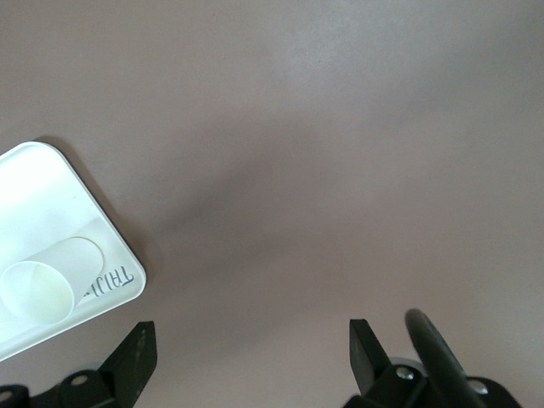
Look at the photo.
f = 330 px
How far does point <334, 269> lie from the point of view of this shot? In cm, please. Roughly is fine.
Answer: ~41cm
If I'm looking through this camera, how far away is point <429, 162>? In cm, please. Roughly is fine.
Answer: ~37cm
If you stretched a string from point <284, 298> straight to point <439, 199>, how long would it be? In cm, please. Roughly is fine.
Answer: ~22cm
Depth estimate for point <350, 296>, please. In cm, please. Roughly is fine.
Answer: ~42cm
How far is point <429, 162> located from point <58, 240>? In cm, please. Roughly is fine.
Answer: ~45cm
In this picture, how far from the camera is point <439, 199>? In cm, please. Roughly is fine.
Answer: ~38cm
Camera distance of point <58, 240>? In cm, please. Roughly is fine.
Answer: ~40cm
